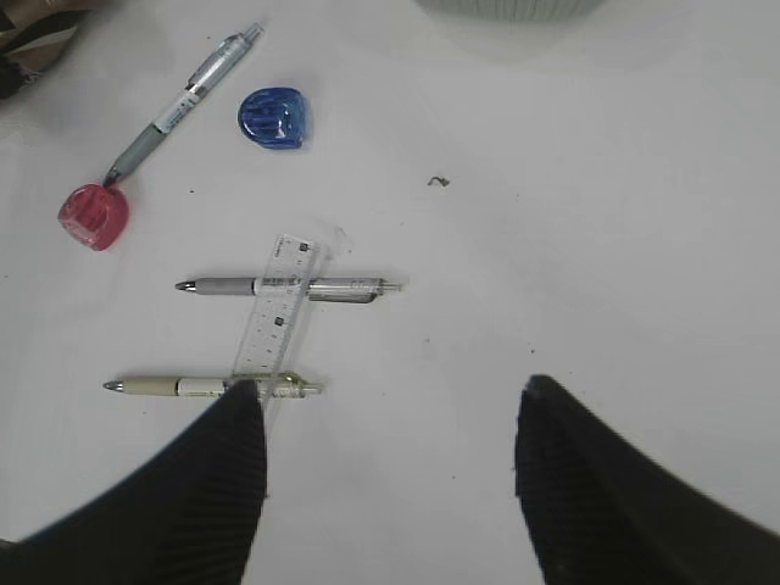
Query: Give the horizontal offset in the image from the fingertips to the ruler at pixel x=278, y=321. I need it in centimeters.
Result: 7 to the left
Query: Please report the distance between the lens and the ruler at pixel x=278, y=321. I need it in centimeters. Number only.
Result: 38
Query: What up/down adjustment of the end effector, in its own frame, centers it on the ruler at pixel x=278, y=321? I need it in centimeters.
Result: 12 down
